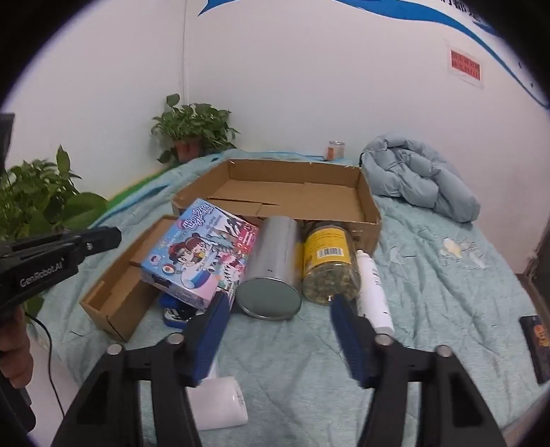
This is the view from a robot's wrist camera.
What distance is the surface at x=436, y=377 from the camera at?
4.4 cm
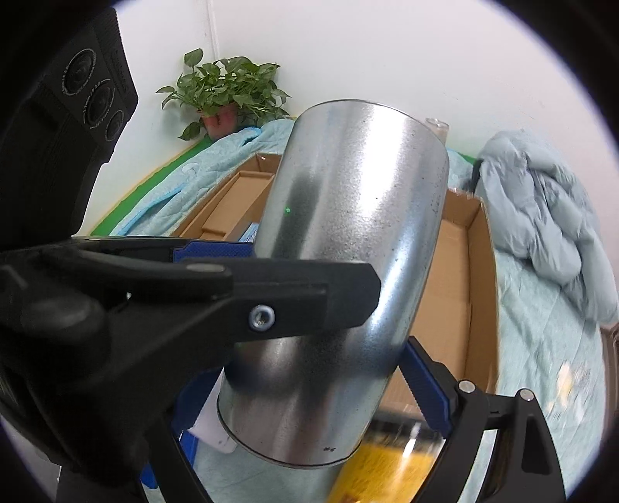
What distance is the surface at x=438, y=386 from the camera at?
6.9 cm
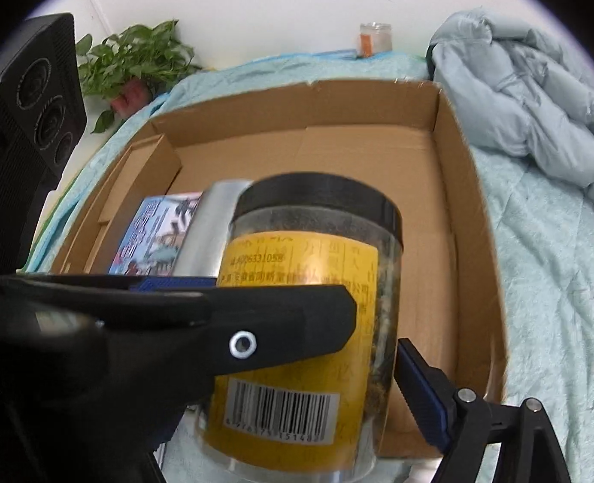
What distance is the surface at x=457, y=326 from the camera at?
16.4 cm
